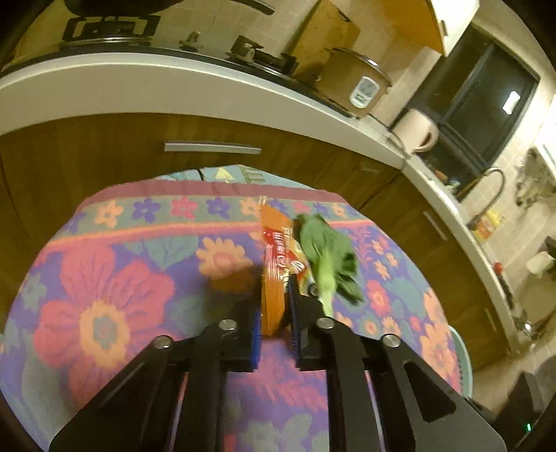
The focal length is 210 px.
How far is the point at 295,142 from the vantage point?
342 mm

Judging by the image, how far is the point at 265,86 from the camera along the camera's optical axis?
22.2 cm

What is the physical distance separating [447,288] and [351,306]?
0.756m

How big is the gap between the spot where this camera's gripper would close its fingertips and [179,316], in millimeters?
75

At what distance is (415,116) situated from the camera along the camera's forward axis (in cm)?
75.5

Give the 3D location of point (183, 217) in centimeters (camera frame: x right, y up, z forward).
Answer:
(-9.0, 1.3, 18.8)

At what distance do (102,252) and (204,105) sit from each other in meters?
0.177

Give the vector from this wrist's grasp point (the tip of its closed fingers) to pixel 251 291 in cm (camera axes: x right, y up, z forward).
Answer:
(-2.2, -1.6, 4.3)

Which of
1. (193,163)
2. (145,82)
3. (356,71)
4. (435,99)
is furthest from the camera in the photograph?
(435,99)

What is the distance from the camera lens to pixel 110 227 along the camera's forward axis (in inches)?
5.61

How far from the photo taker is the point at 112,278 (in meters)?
0.120

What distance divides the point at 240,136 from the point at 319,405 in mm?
316

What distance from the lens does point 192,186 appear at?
219 millimetres

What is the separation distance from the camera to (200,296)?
0.492ft

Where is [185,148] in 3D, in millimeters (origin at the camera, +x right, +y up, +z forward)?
(-113, 99, 229)

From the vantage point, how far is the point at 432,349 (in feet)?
0.735

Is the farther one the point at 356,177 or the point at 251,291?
the point at 356,177

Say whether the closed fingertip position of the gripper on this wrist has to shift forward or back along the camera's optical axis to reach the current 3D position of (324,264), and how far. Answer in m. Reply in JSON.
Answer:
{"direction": "forward", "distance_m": 0.062}

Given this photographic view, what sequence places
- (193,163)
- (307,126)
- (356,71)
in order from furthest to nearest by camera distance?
(356,71) > (307,126) > (193,163)

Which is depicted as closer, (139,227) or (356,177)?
(139,227)

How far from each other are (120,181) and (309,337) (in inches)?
10.47

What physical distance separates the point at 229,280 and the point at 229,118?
0.185 m

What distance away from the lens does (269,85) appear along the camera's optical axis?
244 millimetres

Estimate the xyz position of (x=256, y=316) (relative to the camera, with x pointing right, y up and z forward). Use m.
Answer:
(-0.009, -0.036, 0.085)

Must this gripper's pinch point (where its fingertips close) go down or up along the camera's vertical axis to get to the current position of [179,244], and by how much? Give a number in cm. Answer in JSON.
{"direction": "up", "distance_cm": 2.3}

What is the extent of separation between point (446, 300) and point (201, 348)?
95.6 cm
